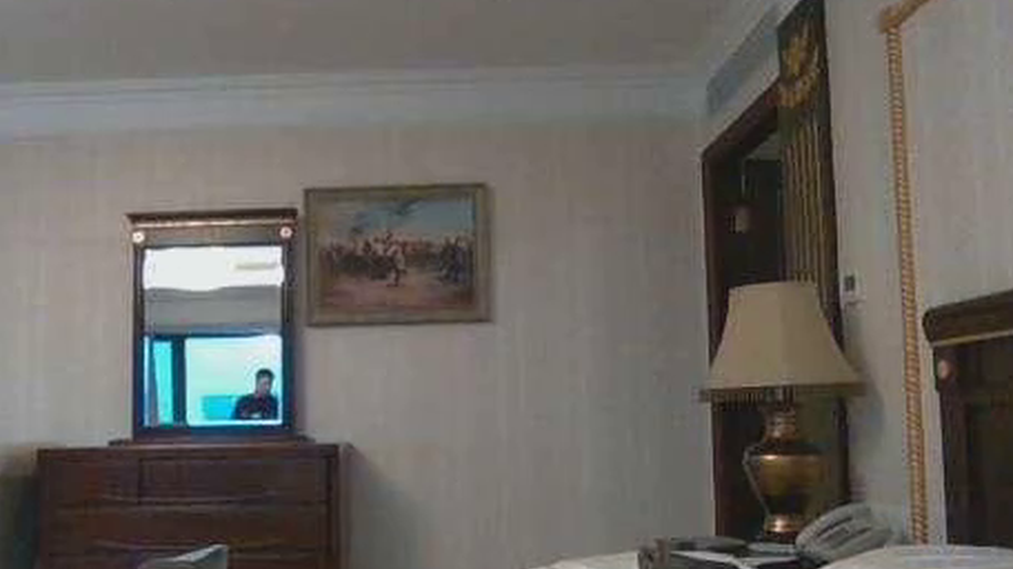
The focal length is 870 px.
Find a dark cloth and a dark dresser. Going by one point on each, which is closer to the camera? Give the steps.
Dark cloth: pixel (254, 407), depth ≈ 373.8 cm
Dark dresser: pixel (125, 503), depth ≈ 326.9 cm
Depths: 326.9 < 373.8
Answer: dark dresser
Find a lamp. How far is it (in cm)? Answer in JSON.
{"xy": [776, 356], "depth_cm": 230.3}
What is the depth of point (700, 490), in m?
3.67
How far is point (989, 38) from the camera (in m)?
1.85
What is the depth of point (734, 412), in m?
3.52
